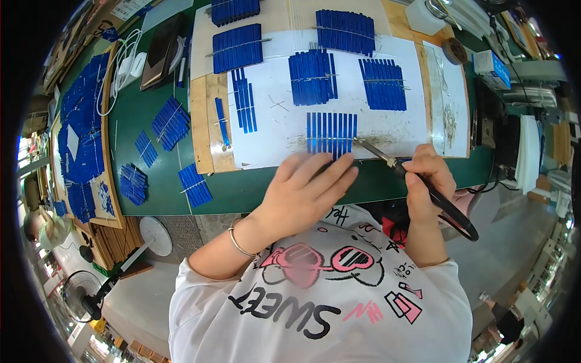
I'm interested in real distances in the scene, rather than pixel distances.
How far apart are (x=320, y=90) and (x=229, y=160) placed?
0.520ft

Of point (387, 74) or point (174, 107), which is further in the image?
point (174, 107)

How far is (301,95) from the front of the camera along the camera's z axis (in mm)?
225

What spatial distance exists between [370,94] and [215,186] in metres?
0.278

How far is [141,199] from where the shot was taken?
10.98 inches

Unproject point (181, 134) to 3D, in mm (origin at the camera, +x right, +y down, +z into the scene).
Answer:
(-202, -84, 257)

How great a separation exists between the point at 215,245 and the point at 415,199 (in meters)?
0.279

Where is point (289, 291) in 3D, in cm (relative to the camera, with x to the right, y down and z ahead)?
(-1.4, 12.5, 19.2)

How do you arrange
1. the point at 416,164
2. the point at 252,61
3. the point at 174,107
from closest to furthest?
the point at 416,164
the point at 252,61
the point at 174,107

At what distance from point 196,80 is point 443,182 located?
35.3cm

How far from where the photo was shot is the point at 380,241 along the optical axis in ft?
1.032

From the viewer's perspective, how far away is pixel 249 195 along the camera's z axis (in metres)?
0.285

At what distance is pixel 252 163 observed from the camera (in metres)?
0.251

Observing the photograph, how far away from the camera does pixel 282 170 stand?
21.6 centimetres

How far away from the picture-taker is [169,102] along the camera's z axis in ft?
0.791

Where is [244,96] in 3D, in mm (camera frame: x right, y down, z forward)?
(-78, -118, 225)

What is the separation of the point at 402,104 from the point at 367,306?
0.278 metres

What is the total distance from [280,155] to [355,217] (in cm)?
23.2

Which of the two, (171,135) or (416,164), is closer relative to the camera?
(416,164)

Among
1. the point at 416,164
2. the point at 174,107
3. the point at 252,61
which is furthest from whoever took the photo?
the point at 174,107

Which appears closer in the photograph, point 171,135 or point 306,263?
point 306,263

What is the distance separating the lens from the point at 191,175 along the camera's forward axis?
0.918 ft

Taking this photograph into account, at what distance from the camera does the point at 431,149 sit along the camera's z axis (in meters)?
0.188
